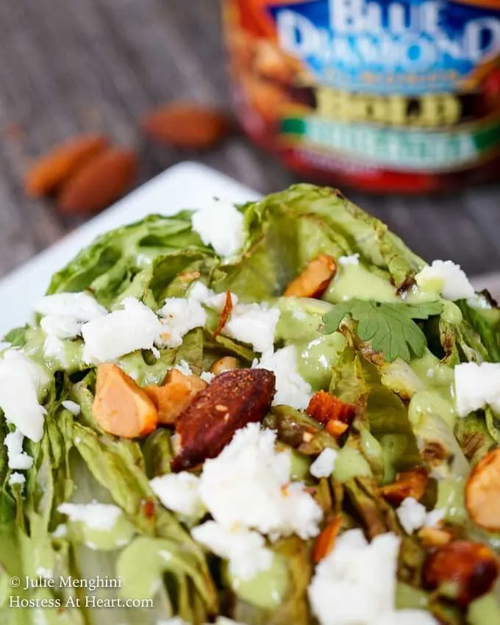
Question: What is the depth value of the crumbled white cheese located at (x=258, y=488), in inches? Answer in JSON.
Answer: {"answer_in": 8.8}

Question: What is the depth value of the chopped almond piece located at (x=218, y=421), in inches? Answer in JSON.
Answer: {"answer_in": 9.2}

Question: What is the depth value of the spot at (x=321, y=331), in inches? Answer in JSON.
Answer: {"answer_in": 10.0}

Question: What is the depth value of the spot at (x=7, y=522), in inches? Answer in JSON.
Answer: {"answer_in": 9.3}

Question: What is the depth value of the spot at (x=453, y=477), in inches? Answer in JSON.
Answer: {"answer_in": 9.2}

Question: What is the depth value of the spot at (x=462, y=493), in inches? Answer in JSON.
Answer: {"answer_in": 9.1}

